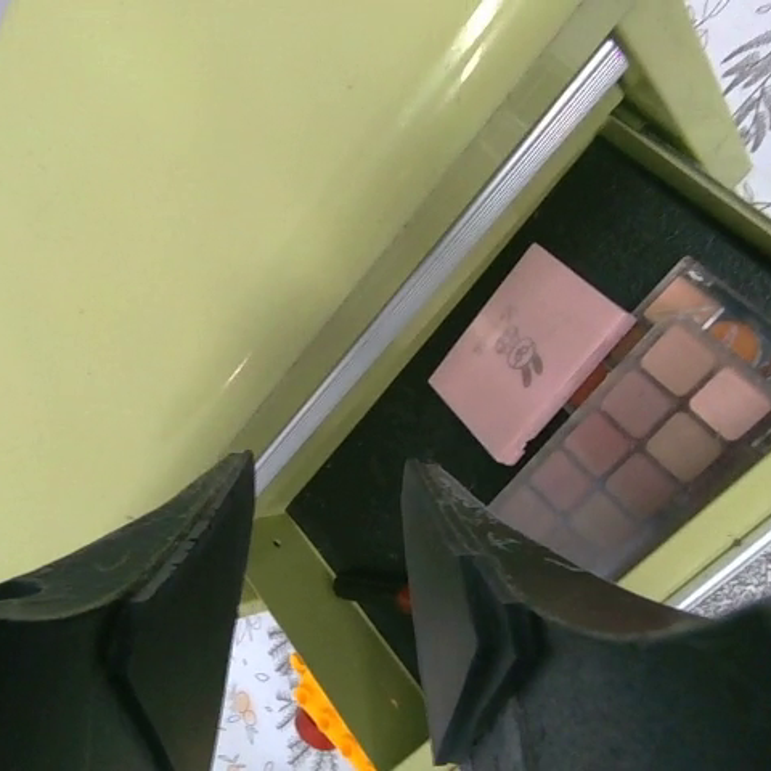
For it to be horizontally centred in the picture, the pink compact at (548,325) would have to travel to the left.
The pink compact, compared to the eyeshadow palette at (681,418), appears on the left side in the image.
